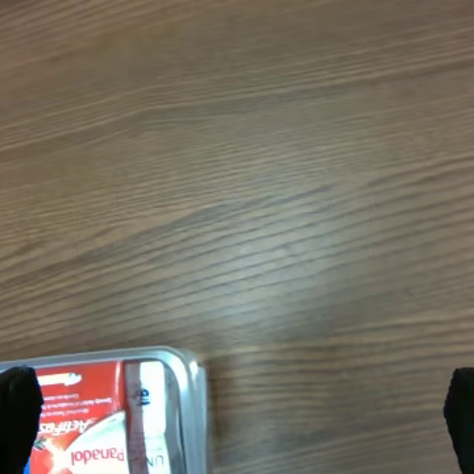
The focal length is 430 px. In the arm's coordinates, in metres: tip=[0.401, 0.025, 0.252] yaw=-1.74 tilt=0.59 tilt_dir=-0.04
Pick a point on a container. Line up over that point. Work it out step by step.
Container: pixel (123, 420)
Spot straight below the gripper: (266, 326)
Gap right in the image ~ -0.094 m
Gap up in the image ~ -0.058 m
Image right, in the arm's axes = (cos(yaw), sin(yaw)) = (cos(-1.74), sin(-1.74)) = (-0.168, -0.986)
Image up, in the arm's axes = (-sin(yaw), cos(yaw)) = (0.986, -0.168)
Move = gap right * image right + gap up * image up = -0.094 * (-0.168, -0.986) + (-0.058) * (0.986, -0.168) = (-0.041, 0.102) m
Goal = tip + move = (0.401, 0.025) + (-0.041, 0.102) = (0.360, 0.127) m
Distance to move = sqrt((-0.041)**2 + 0.102**2) = 0.110 m
Lined up to begin with (within 0.02 m)? 0.110 >= 0.02, so no
